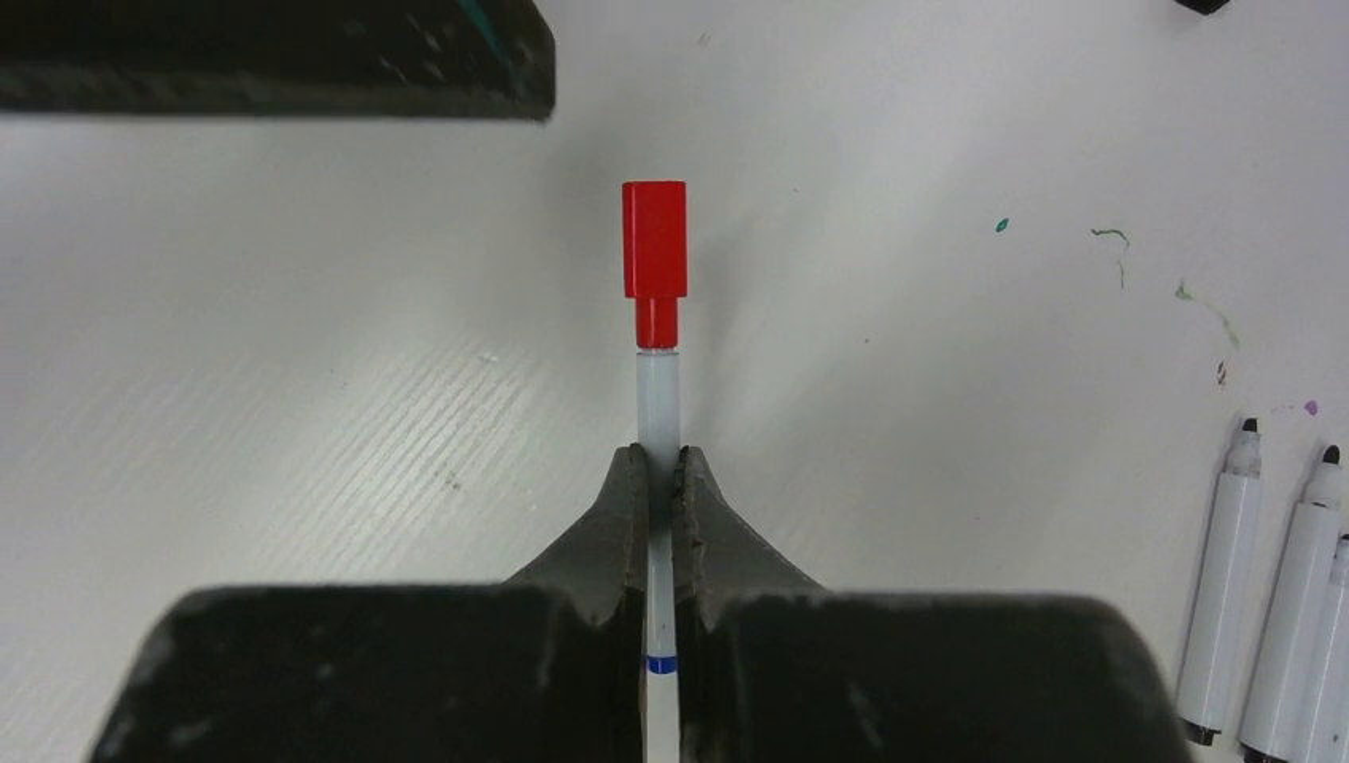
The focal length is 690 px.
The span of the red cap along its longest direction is 33 millimeters.
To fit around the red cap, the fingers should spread 12 millimeters.
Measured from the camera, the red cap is 137 millimeters away.
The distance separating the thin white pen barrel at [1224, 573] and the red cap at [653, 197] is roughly 180 millimeters.
